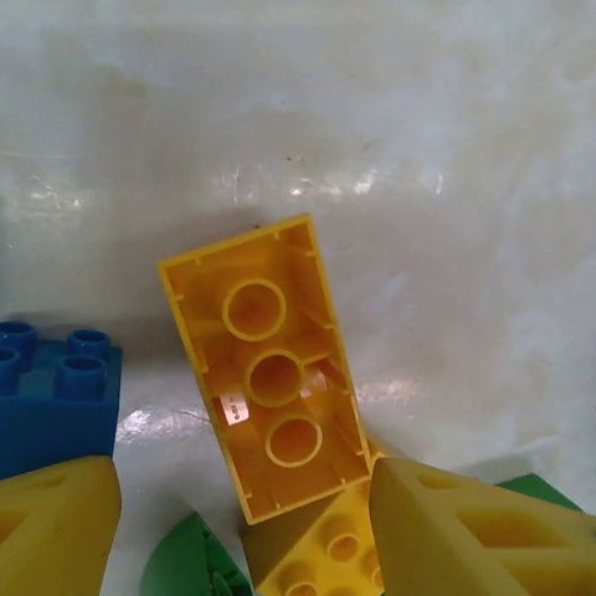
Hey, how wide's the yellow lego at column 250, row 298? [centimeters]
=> about 3.1 centimetres
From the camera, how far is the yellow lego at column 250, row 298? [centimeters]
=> about 10.2 centimetres
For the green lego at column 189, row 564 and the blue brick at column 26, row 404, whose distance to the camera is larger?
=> the green lego
